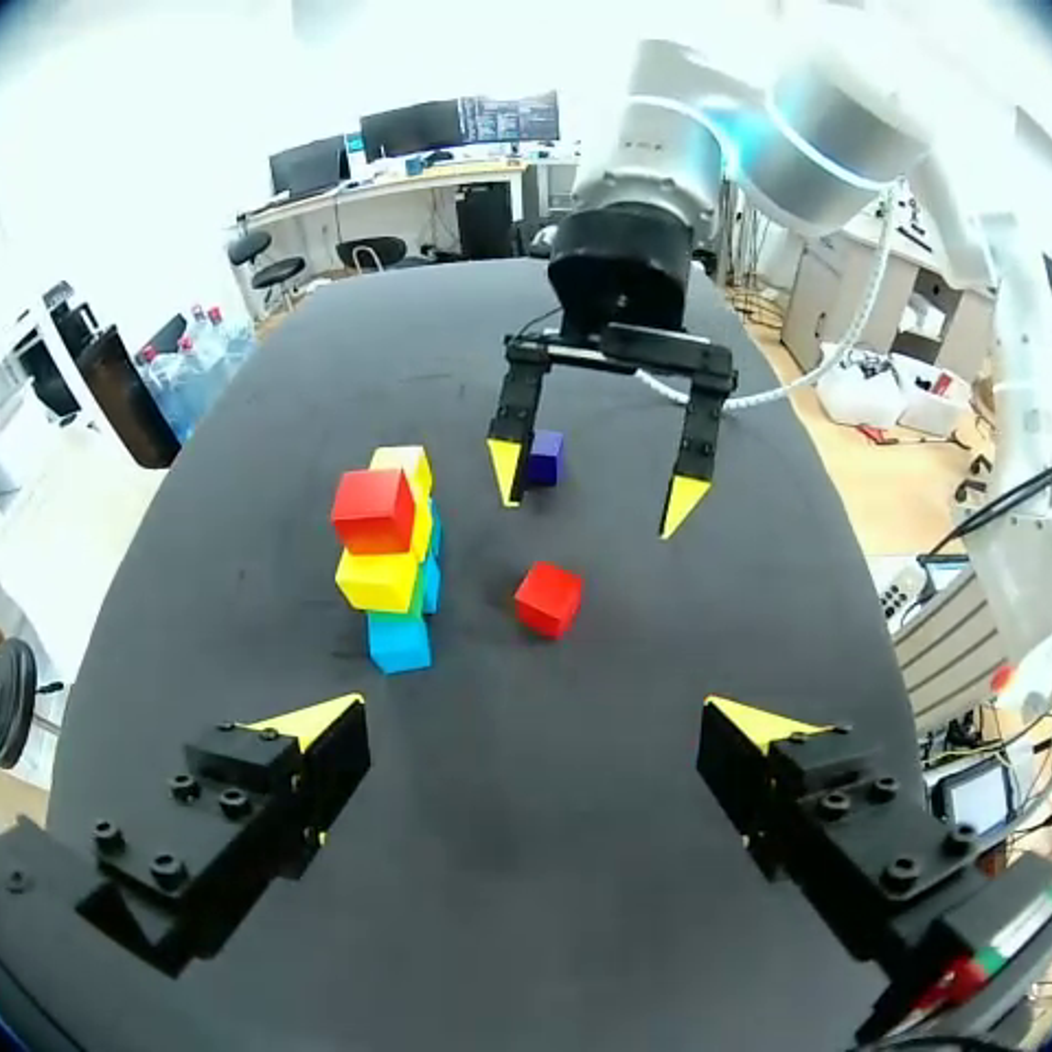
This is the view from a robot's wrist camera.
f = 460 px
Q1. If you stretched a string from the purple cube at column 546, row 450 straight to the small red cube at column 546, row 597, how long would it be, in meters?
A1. 0.122 meters

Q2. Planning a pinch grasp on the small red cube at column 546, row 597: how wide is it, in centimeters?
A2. 3.6 centimeters

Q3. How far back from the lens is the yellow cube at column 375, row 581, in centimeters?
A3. 20.7 centimeters

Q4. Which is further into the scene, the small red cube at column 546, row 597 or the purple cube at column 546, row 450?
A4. the purple cube

